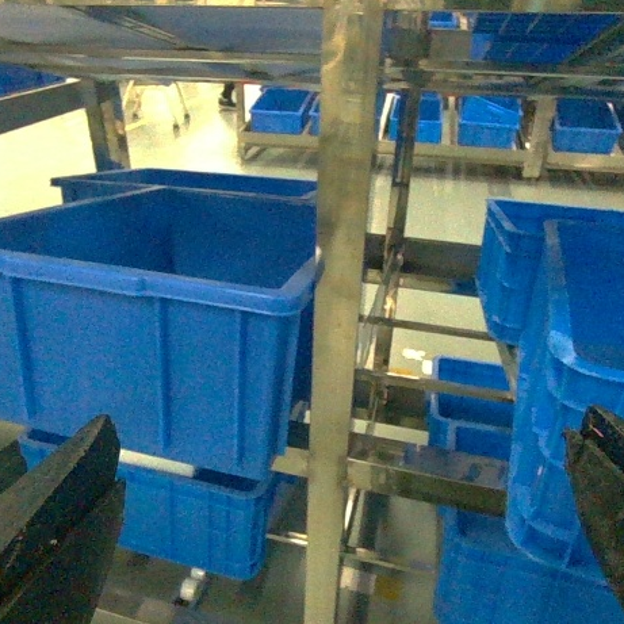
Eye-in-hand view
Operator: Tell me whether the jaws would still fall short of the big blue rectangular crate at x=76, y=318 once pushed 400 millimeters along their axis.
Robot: No
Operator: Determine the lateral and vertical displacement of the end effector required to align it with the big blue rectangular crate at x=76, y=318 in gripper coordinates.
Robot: Left: 192 millimeters, then down: 164 millimeters
